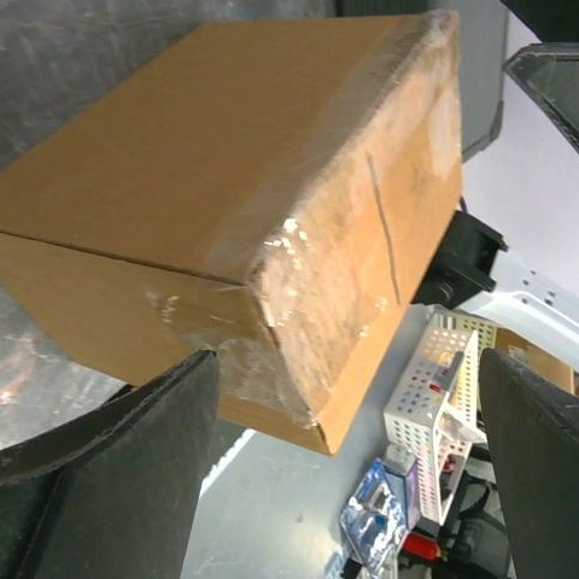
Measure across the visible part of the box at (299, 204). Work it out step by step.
Real size ≈ 18.5 cm
Endpoints: (95, 104), (426, 266)
Apparent size = √((426 - 95)² + (266 - 104)²) = 369 px
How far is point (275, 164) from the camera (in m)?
0.19
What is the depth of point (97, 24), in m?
0.26
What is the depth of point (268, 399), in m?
0.19
